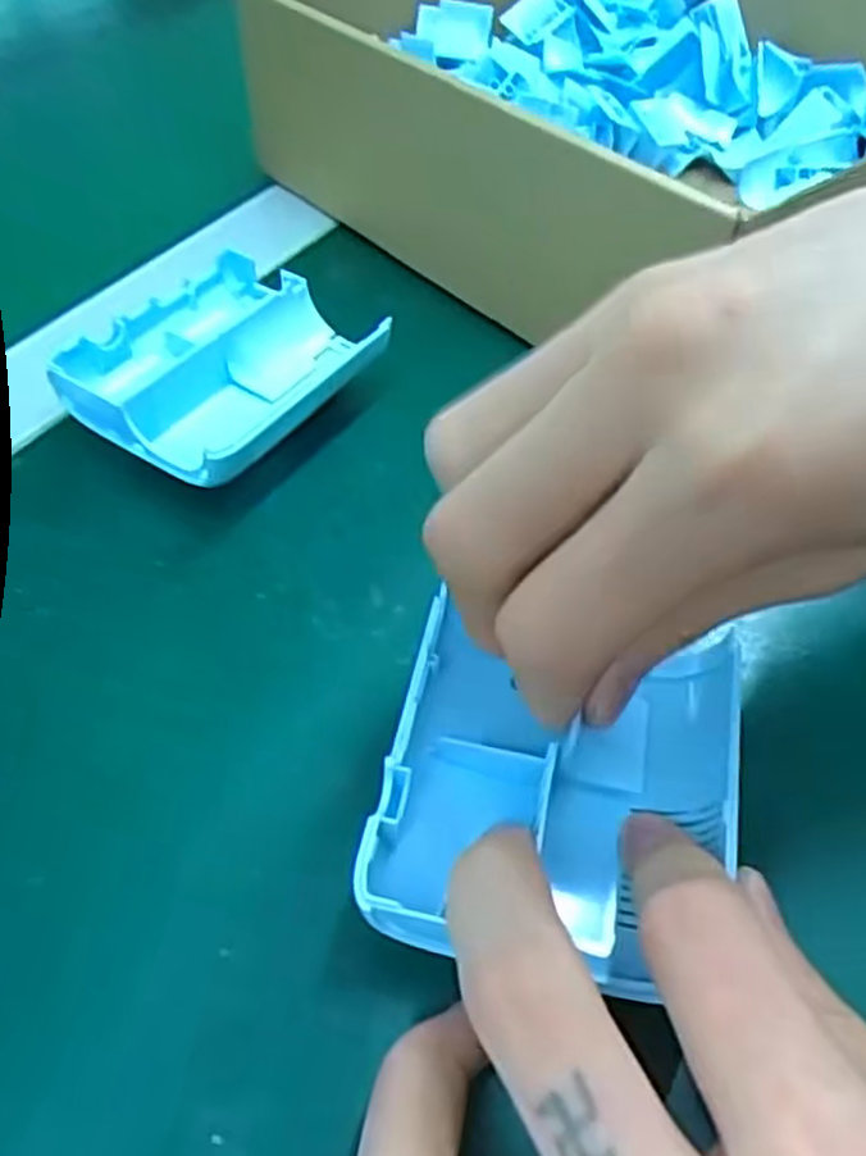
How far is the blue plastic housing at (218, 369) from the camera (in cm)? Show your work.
Edges: (48, 377), (390, 319)
Physical size ≈ 10.5 cm
Size in the image = sqrt((390 - 48)^2 + (377 - 319)^2) = 347 px
Focal length ≈ 930 px
Depth = focal length * physical size / size in the image = 930 * 10.5 / 347 = 28.1 cm
